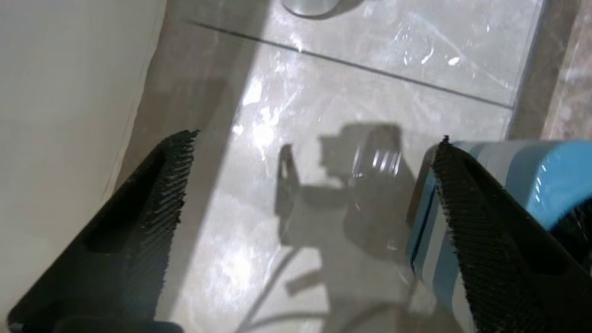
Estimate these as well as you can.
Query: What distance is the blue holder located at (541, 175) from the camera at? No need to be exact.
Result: roughly 145 mm
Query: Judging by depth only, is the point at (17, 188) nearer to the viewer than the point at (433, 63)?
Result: yep
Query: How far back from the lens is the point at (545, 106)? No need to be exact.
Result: roughly 269 mm
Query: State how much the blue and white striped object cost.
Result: The photo doesn't show what the striped object cost, so I can't tell.
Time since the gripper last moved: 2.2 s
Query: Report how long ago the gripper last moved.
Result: 2.2 s ago
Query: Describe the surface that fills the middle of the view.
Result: A shiny, light grey tiled surface
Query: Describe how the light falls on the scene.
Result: Bright glare spots and distinct shadows
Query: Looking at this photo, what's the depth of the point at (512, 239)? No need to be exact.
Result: roughly 85 mm
